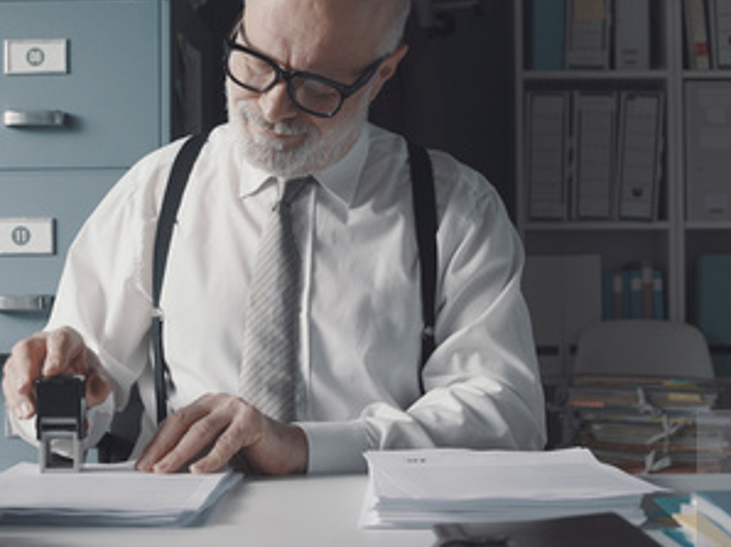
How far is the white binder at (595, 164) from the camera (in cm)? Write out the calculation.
Edge pixels: (596, 92), (595, 221)
Actual size ≈ 36.5 cm
Size in pixels = sqrt((596 - 595)^2 + (221 - 92)^2) = 129 px
Focal length ≈ 1170 px
Distance = focal length * actual size / size in pixels = 1170 * 36.5 / 129 = 331.0 cm
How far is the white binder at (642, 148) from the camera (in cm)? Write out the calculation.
Edge pixels: (642, 92), (638, 220)
Actual size ≈ 36.4 cm
Size in pixels = sqrt((642 - 638)^2 + (220 - 92)^2) = 128 px
Distance = focal length * actual size / size in pixels = 1170 * 36.4 / 128 = 332.7 cm
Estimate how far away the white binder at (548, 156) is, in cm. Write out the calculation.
Edge pixels: (548, 92), (546, 221)
Actual size ≈ 36.9 cm
Size in pixels = sqrt((548 - 546)^2 + (221 - 92)^2) = 129 px
Distance = focal length * actual size / size in pixels = 1170 * 36.9 / 129 = 334.7 cm
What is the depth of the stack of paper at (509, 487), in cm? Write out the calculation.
Edge pixels: (365, 494), (661, 489)
Actual size ≈ 25.7 cm
Size in pixels = sqrt((661 - 365)^2 + (494 - 489)^2) = 296 px
Distance = focal length * actual size / size in pixels = 1170 * 25.7 / 296 = 101.6 cm
